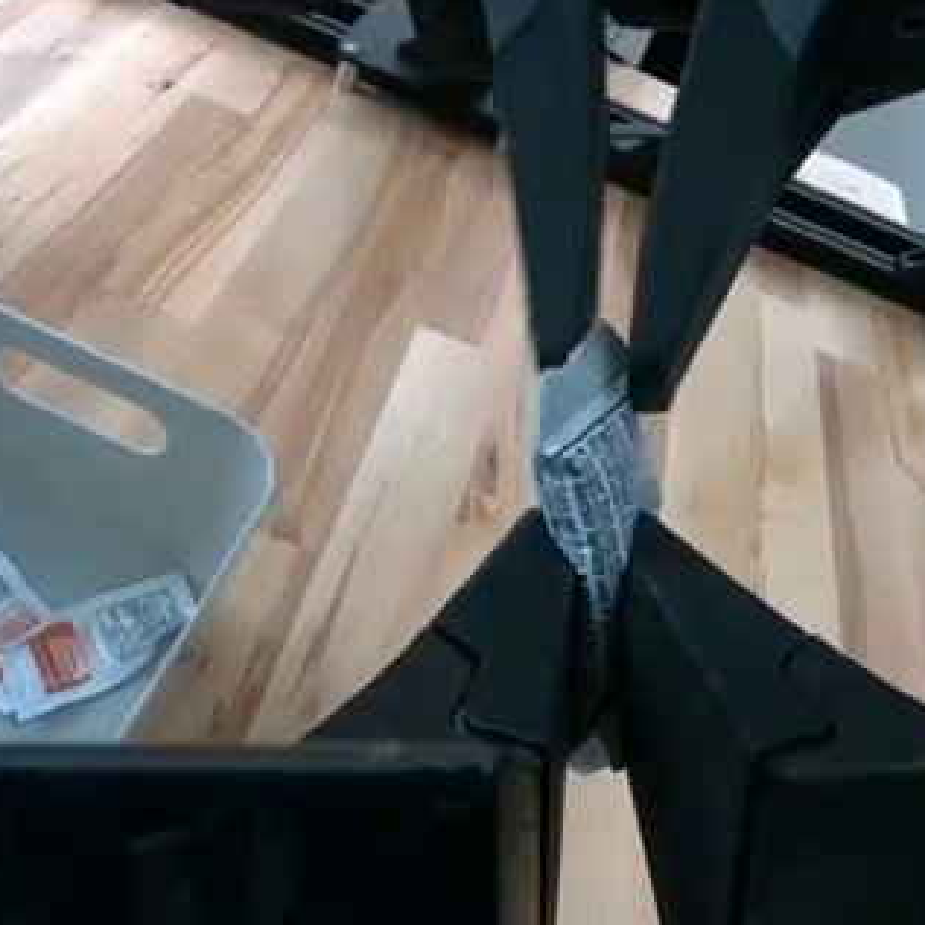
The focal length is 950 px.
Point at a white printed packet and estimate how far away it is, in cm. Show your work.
Position in the image: (94, 646)
Edge pixels: (84, 605), (116, 684)
Size in pixels = √((116 - 84)² + (684 - 605)²) = 85 px
Physical size ≈ 2.7 cm
Distance = focal length · physical size / size in pixels = 950 · 2.7 / 85 = 30.2 cm
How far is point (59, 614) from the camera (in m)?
0.294
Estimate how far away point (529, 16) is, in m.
0.105
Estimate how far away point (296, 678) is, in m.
0.314
